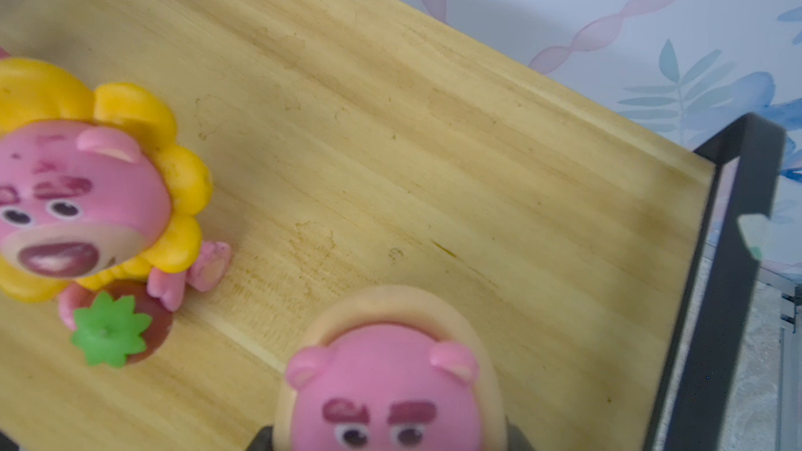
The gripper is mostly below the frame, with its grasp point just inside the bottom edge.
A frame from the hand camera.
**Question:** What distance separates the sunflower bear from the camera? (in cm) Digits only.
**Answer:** 7.8

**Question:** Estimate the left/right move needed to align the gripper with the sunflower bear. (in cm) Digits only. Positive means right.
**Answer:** -6.1

